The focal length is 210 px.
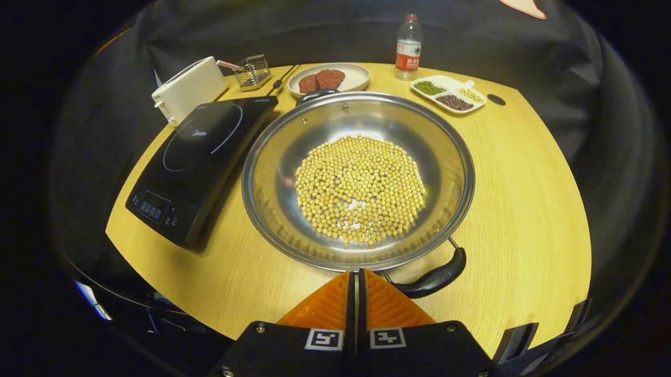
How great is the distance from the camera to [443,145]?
22.4cm

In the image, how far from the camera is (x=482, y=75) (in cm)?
42.2

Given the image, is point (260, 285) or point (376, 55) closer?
point (260, 285)

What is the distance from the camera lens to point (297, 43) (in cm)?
50.5

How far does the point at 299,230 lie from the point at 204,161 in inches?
7.72

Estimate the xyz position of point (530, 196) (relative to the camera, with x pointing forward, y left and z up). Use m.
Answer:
(0.212, -0.301, -0.015)

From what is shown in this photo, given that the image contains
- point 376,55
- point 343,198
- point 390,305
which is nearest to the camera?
point 390,305

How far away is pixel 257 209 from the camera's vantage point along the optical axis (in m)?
0.200

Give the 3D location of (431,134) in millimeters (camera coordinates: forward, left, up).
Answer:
(239, -123, 81)

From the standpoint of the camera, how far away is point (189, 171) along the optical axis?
260 millimetres

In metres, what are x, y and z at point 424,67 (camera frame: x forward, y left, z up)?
(0.487, -0.262, 0.426)

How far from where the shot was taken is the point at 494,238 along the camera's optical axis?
19.5 cm

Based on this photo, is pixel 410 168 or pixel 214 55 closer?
pixel 410 168

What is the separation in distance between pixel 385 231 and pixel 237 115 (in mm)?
335

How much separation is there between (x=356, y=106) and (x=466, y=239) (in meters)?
0.252

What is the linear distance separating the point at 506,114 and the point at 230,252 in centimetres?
61.9

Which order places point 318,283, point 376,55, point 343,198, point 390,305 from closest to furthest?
point 390,305 < point 318,283 < point 343,198 < point 376,55

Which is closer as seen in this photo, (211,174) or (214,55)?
(211,174)

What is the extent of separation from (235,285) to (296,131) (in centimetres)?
24.5

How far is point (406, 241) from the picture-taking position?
0.199 m

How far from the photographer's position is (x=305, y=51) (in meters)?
0.533

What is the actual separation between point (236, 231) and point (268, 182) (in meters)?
0.092

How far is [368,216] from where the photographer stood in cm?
23.0
